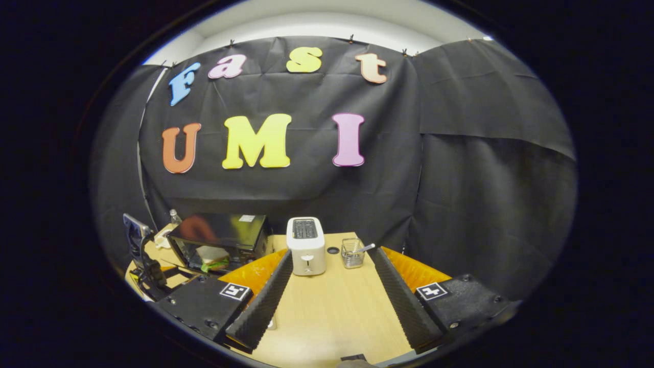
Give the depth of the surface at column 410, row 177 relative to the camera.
about 81.8 centimetres

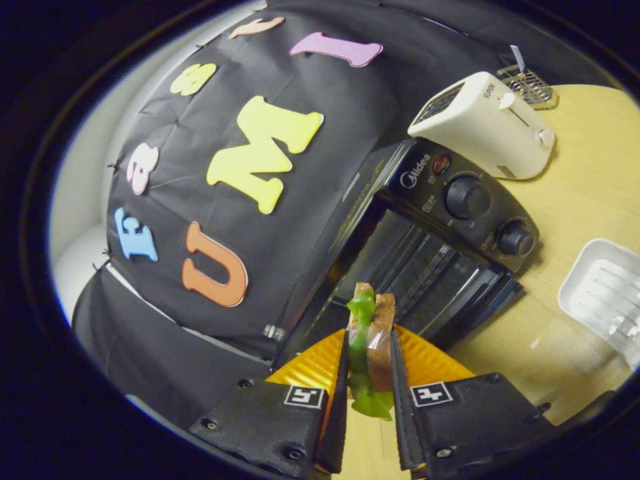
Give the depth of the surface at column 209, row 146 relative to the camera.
about 57.8 centimetres

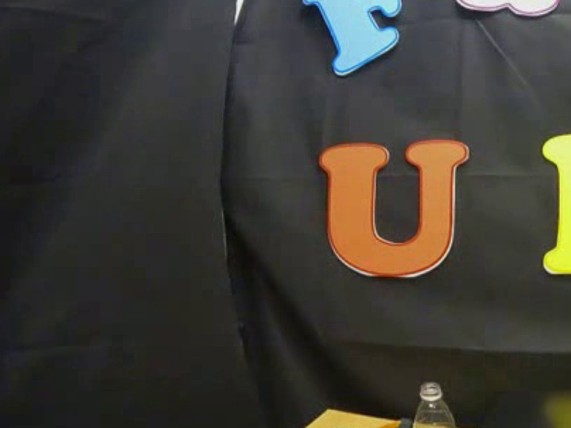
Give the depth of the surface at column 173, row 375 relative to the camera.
about 86.9 centimetres

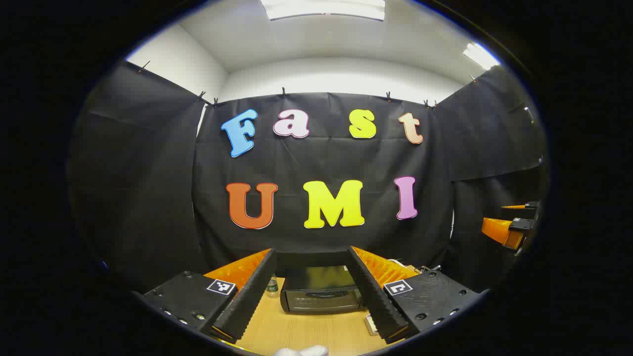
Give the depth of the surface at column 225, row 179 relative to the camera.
about 80.4 centimetres

